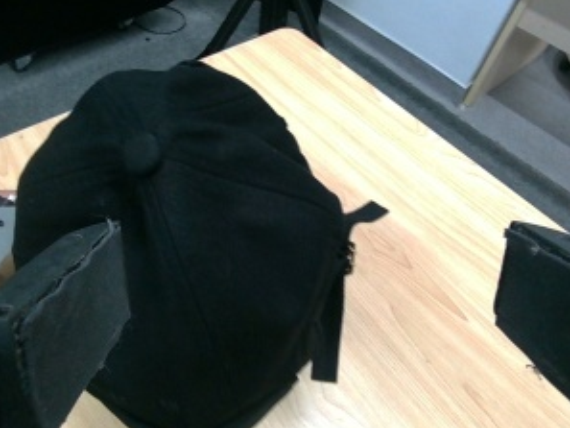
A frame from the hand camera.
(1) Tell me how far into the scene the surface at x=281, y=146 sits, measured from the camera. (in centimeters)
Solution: 22.6 centimeters
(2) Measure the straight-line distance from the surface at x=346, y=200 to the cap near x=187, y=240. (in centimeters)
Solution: 34.4 centimeters
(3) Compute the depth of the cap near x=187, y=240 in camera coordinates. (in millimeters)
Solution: 156 millimeters
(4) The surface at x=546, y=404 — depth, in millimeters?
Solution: 374 millimeters
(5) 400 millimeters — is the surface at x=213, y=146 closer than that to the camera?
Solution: yes
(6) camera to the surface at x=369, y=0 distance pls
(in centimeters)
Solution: 162.4 centimeters
